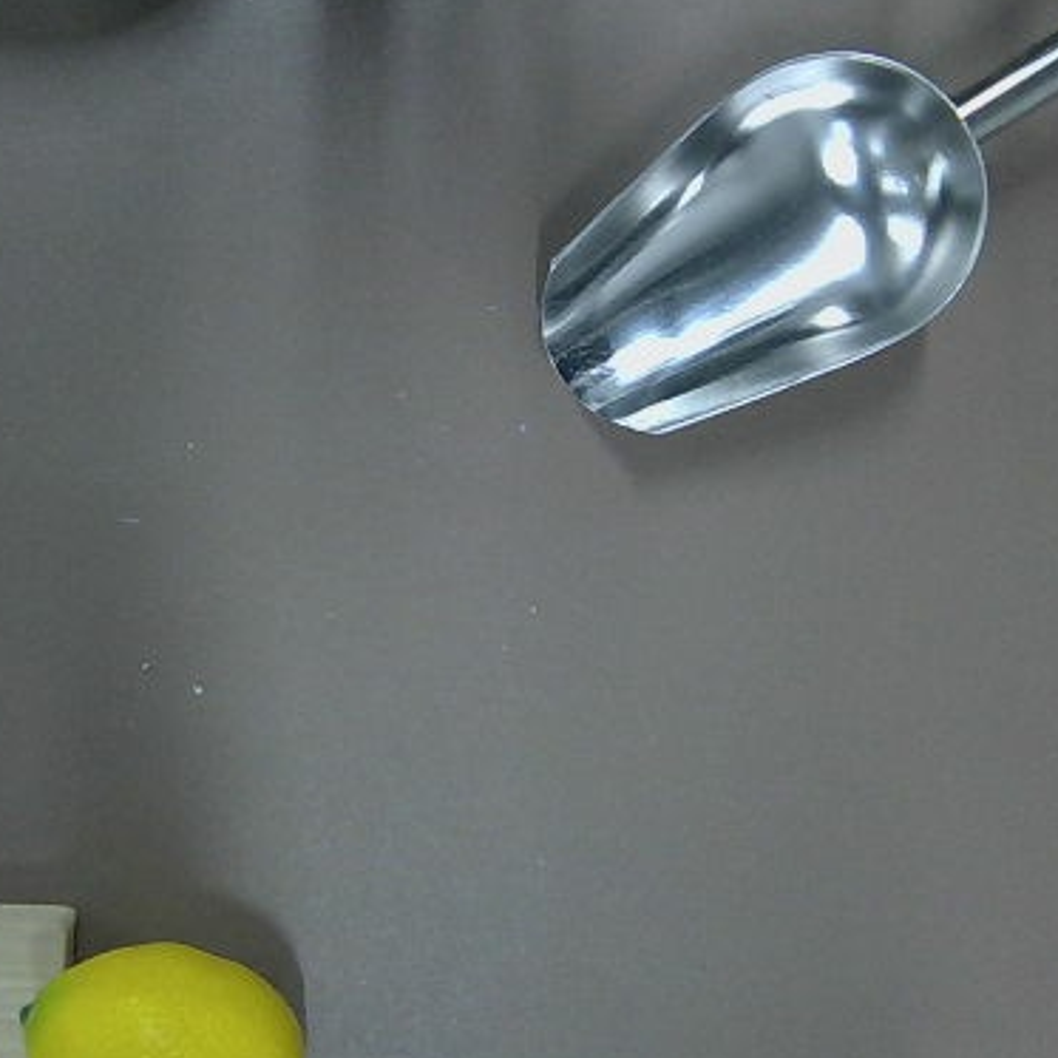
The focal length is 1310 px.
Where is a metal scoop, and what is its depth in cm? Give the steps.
Position in the image: (804, 228)
Opposite edges: (800, 59), (969, 273)
Size in the image = sqrt((969 - 800)^2 + (273 - 59)^2) = 273 px
Actual size: about 8.9 cm
Distance from the camera = focal length * actual size / size in the image = 1310 * 8.9 / 273 = 42.7 cm
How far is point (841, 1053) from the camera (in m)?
0.45
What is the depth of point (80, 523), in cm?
44.4
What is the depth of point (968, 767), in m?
0.46
